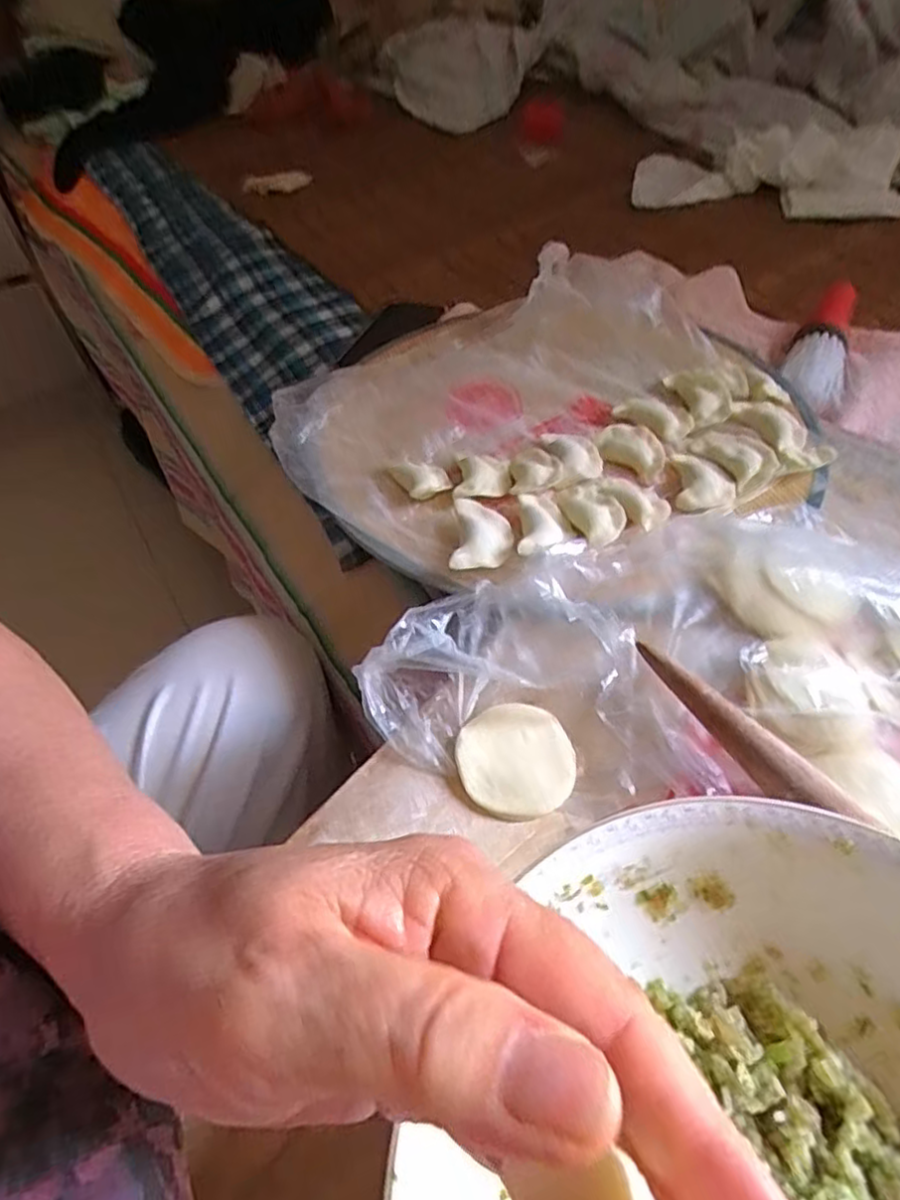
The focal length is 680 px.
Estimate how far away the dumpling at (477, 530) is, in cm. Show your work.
Opposite edges: (468, 498), (468, 571)
True size ≈ 4.4 cm
Size in pixels = 571 - 498 = 73 px
Distance = focal length × true size / size in pixels = 680 × 4.4 / 73 = 41.0 cm
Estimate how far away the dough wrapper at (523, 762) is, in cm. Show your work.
Opposite edges: (454, 761), (577, 761)
True size ≈ 5.9 cm
Size in pixels = 577 - 454 = 123 px
Distance = focal length × true size / size in pixels = 680 × 5.9 / 123 = 32.6 cm
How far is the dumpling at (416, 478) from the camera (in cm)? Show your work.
Opposite edges: (392, 479), (451, 480)
True size ≈ 3.9 cm
Size in pixels = √((451 - 392)² + (480 - 479)²) = 59 px
Distance = focal length × true size / size in pixels = 680 × 3.9 / 59 = 44.9 cm
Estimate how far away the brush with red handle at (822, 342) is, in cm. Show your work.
Opposite edges: (839, 281), (823, 418)
True size ≈ 11.4 cm
Size in pixels = √((839 - 823)² + (418 - 281)²) = 138 px
Distance = focal length × true size / size in pixels = 680 × 11.4 / 138 = 56.2 cm
